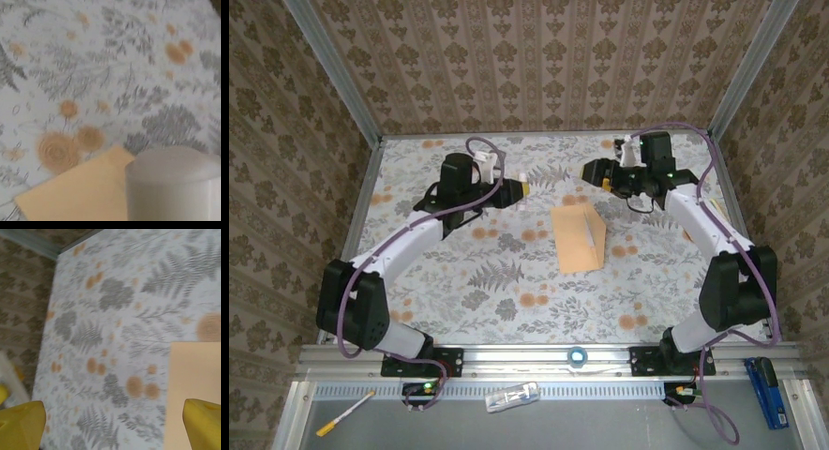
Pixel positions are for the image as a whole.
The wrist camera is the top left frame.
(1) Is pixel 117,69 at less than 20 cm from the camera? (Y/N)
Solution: N
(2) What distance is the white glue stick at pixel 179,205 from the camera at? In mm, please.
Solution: roughly 64 mm
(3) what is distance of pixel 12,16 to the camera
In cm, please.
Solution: roughly 41.6 cm
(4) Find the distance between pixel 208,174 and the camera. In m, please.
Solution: roughly 0.065 m
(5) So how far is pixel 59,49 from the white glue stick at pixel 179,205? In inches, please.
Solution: roughly 14.9 in
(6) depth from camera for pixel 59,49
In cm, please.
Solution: roughly 42.6 cm
